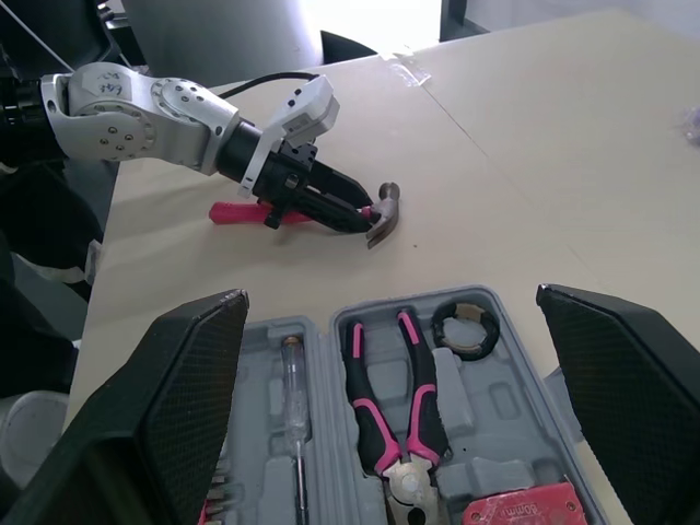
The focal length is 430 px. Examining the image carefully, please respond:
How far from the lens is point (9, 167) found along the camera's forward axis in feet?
1.071

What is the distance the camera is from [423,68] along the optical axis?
2.110 ft

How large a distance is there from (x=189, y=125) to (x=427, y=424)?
273mm

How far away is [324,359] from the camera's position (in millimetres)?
281

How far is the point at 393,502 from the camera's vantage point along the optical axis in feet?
0.725

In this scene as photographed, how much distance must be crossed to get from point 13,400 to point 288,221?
27.0 centimetres

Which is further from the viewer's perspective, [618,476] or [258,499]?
[258,499]

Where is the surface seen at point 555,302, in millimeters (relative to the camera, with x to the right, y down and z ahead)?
(42, 8, 93)

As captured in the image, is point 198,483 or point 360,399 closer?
point 198,483

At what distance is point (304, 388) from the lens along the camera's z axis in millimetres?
272

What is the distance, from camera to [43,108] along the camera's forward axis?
29.7 cm

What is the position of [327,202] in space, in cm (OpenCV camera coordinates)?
(-2.5, -5.1, 36.4)

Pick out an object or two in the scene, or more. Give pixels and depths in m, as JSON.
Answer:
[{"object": "screwdriver", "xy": [292, 382], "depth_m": 0.275}]

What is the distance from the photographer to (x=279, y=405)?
265 mm

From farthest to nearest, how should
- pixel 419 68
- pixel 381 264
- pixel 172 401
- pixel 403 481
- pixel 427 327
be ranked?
pixel 419 68 → pixel 381 264 → pixel 427 327 → pixel 403 481 → pixel 172 401

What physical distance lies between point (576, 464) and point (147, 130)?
13.88 inches

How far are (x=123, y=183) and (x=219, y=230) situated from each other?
16.5 cm

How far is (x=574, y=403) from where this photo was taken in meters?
0.089
